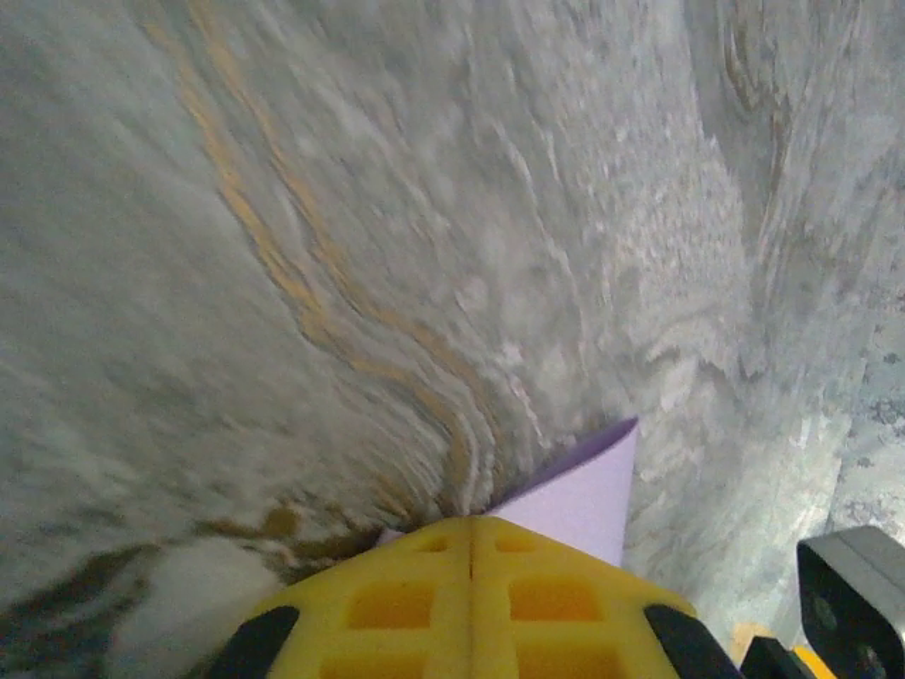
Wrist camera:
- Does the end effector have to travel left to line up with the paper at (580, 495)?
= No.
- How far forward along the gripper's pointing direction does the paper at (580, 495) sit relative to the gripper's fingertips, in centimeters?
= 1.8
